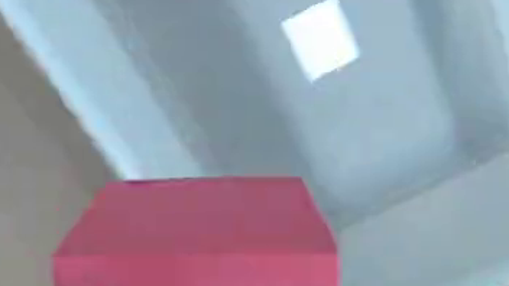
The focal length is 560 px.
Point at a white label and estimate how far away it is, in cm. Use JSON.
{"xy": [320, 36], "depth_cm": 35.5}
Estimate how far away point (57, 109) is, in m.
0.356
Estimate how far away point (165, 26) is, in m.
0.340
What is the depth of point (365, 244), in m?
0.407
